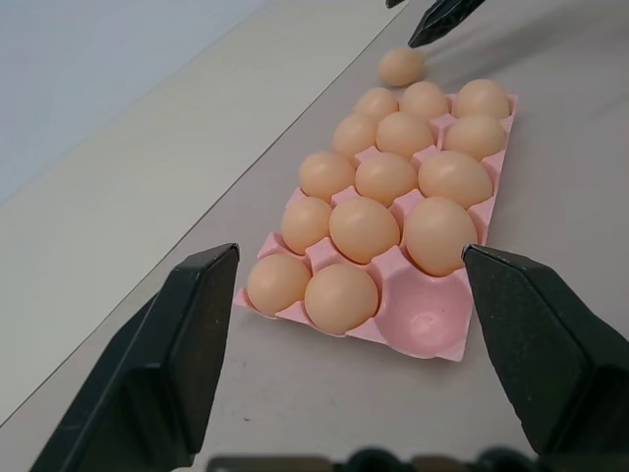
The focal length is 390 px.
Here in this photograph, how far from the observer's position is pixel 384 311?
0.684 ft

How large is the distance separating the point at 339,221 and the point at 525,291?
16.2 centimetres

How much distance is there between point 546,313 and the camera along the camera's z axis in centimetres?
6.8

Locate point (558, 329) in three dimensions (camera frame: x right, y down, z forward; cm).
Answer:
(4.2, 1.6, 6.6)

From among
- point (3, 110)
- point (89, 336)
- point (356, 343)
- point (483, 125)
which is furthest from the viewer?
point (3, 110)

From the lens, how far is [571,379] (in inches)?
2.49

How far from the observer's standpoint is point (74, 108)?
1.977ft

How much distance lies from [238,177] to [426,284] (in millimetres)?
239

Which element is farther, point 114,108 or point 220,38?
point 220,38

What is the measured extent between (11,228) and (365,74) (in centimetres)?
48.7

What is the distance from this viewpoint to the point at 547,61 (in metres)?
0.348

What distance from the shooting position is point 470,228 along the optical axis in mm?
212

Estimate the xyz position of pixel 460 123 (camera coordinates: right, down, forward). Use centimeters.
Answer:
(10.0, -7.8, 26.3)

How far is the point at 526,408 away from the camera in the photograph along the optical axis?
0.076 m

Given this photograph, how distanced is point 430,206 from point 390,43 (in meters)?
0.356

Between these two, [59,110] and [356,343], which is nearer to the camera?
[356,343]

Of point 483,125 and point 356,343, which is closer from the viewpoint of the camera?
point 356,343

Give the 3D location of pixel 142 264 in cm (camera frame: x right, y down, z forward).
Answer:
(-15.4, 2.4, 34.6)

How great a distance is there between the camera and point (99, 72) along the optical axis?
619 mm

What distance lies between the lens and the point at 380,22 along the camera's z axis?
0.549 m

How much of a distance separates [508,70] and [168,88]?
545 mm

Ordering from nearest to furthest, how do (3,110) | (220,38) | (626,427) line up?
(626,427) < (3,110) < (220,38)
